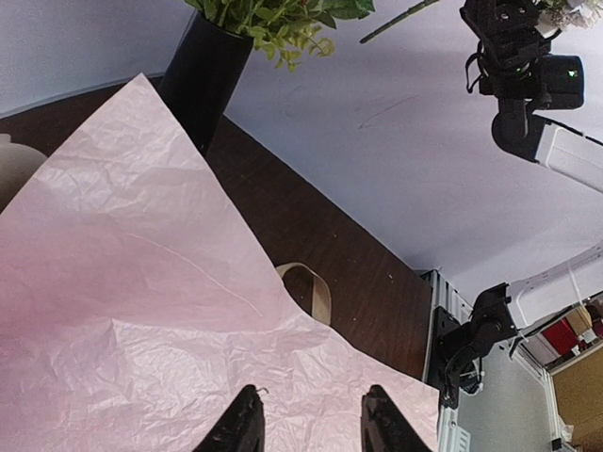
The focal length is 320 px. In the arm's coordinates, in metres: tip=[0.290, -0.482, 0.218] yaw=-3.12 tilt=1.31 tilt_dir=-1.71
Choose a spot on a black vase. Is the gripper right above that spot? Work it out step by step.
Black vase: at (203, 71)
Where the gripper would land: below the image
Gap right in the image ≈ -0.118 m
Gap up in the image ≈ 0.293 m
Image right, in the arm's axes = (cos(yaw), sin(yaw)) = (cos(-3.12), sin(-3.12)) = (-1.000, -0.022)
Image up, in the arm's axes = (-sin(yaw), cos(yaw)) = (0.022, -1.000)
Move = gap right · image right + gap up · image up = -0.118 · (-1.000, -0.022) + 0.293 · (0.022, -1.000) = (0.124, -0.290) m
New position = tip + move = (0.290, -0.482) + (0.124, -0.290) = (0.414, -0.772) m
Length of the move = √(0.124² + (-0.290)²) = 0.315 m
Lined up (within 0.02 m)? 0.315 ≥ 0.02, so no
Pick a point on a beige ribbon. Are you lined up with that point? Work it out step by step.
Beige ribbon: at (321, 294)
Where the gripper would land: below the image
Gap right in the image ≈ 0.129 m
Gap up in the image ≈ 0.224 m
Image right, in the arm's axes = (cos(yaw), sin(yaw)) = (cos(-3.12), sin(-3.12)) = (-1.000, -0.022)
Image up, in the arm's axes = (-sin(yaw), cos(yaw)) = (0.022, -1.000)
Move = gap right · image right + gap up · image up = 0.129 · (-1.000, -0.022) + 0.224 · (0.022, -1.000) = (-0.124, -0.227) m
New position = tip + move = (0.290, -0.482) + (-0.124, -0.227) = (0.166, -0.709) m
Length of the move = √((-0.124)² + (-0.227)²) = 0.259 m
Lined up (within 0.02 m)? 0.259 ≥ 0.02, so no
